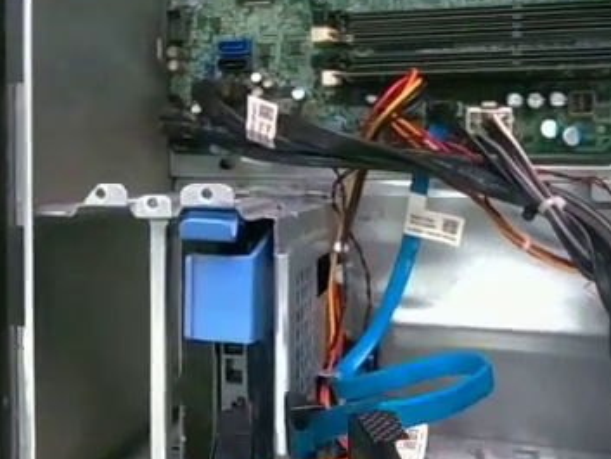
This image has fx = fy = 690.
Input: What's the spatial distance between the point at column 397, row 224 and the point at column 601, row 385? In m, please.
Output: about 0.12 m
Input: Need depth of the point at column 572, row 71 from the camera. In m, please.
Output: about 0.30 m
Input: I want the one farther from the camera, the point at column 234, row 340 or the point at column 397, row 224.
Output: the point at column 397, row 224
